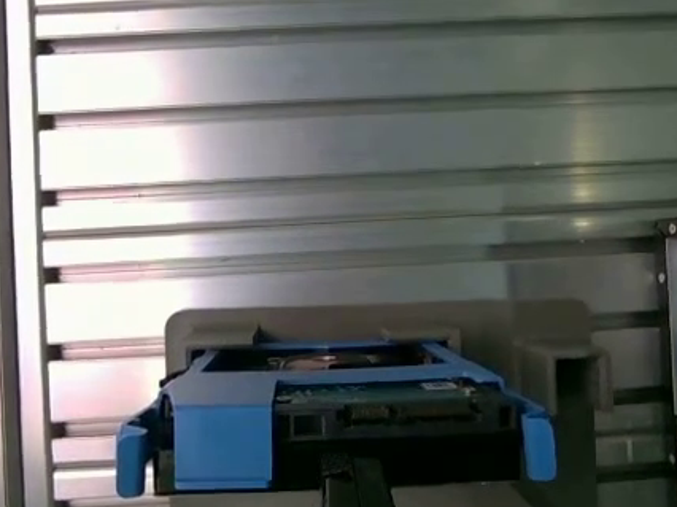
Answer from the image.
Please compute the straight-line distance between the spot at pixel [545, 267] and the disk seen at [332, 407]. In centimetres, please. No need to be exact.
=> 20 centimetres
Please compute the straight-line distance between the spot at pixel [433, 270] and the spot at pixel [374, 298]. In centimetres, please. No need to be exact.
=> 3 centimetres
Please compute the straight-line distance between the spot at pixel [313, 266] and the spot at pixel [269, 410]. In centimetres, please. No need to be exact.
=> 16 centimetres
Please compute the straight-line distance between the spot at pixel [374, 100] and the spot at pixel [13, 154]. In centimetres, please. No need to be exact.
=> 19 centimetres
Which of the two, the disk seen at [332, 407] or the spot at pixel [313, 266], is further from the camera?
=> the spot at pixel [313, 266]
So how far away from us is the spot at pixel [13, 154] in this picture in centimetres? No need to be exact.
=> 32 centimetres
